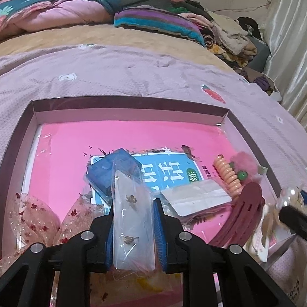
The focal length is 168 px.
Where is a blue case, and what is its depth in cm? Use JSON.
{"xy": [106, 171], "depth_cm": 14.1}
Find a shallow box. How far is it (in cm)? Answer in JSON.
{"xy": [9, 154], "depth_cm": 12.5}
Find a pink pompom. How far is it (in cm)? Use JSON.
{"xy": [245, 161], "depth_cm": 18.0}
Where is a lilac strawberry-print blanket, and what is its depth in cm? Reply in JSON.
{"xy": [109, 70], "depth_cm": 29.8}
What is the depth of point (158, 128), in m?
0.227
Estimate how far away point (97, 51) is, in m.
0.360
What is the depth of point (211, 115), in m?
0.247
